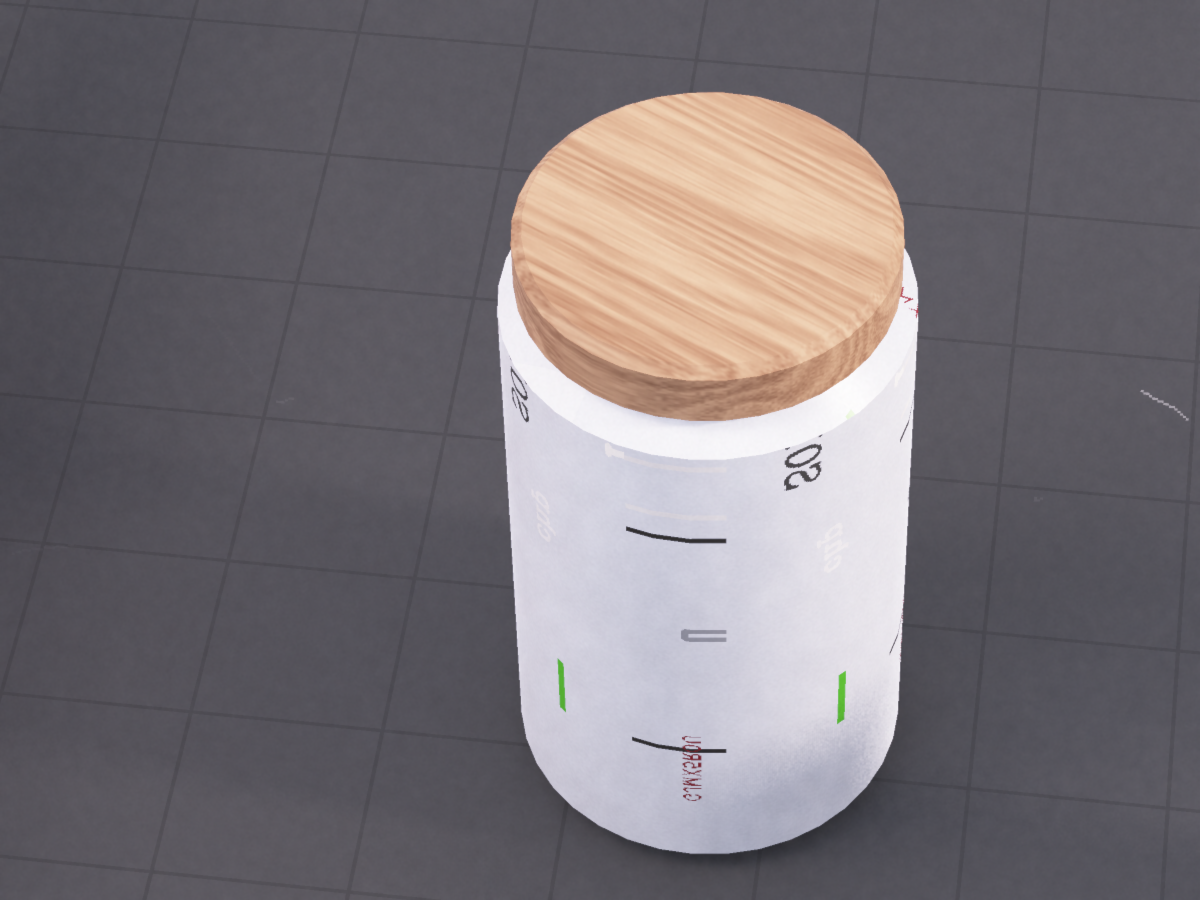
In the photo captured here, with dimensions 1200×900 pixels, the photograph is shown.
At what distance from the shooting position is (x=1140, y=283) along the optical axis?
0.974 meters

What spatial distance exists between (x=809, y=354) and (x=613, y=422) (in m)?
0.039

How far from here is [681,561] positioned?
2.612ft

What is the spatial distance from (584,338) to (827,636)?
93 mm

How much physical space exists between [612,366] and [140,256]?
0.247 metres

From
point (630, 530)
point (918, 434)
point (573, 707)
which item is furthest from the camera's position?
point (918, 434)

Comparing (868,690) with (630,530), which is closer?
(630,530)

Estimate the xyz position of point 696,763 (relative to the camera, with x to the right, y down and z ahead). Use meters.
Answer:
(0.019, 0.062, 0.844)

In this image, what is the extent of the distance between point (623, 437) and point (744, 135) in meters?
0.064

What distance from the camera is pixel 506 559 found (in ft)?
3.039

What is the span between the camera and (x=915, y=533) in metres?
0.928

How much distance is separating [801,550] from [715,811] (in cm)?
8.0

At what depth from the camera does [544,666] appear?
0.850 meters

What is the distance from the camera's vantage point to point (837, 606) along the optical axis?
2.689ft

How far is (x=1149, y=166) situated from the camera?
0.997 m

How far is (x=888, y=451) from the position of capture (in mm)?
801

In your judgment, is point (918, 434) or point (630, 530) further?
point (918, 434)

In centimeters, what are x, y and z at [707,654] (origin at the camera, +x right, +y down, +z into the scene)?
(2.0, 3.9, 81.7)

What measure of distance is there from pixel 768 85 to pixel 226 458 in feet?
0.546

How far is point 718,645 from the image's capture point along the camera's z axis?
32.10 inches

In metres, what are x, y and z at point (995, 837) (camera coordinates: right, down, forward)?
(0.081, 0.079, 0.876)

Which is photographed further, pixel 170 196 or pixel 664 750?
pixel 170 196

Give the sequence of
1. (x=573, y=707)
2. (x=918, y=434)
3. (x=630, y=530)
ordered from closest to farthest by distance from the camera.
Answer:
(x=630, y=530) → (x=573, y=707) → (x=918, y=434)
